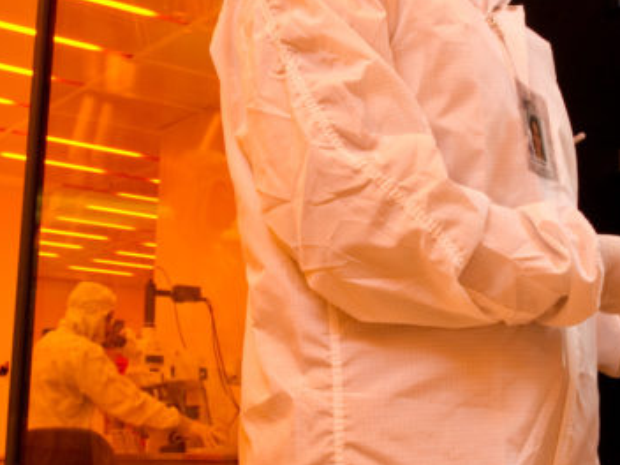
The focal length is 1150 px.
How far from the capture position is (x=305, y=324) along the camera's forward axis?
1153 mm

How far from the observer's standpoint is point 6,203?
362 inches

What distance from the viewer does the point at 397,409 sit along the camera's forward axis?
1.10 m

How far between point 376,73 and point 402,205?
6.3 inches

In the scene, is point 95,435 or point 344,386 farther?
point 95,435

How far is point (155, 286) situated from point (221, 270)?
8.8 inches

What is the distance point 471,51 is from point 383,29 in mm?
120

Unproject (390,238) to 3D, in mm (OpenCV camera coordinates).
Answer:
(73, 5, 1052)

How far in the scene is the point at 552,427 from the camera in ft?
4.00

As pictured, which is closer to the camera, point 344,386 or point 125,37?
point 344,386

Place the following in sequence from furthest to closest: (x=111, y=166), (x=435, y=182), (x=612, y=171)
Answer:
(x=111, y=166) → (x=612, y=171) → (x=435, y=182)

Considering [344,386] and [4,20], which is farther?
[4,20]

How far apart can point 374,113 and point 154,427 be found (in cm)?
164

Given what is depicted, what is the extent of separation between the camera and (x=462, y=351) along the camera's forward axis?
114 cm

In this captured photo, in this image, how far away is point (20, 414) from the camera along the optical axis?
228cm

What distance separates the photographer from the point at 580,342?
1.31 meters

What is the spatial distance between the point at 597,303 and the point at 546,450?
0.17 meters

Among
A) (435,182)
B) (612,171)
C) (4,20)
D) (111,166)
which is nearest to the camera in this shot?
(435,182)

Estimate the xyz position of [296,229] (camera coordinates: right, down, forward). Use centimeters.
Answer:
(-1, 0, 111)

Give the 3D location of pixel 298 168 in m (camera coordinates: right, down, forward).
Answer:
(-0.01, -0.06, 1.11)

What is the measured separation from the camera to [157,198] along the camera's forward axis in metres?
2.75

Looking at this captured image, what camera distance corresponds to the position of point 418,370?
1117mm

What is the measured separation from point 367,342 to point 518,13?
0.61 meters
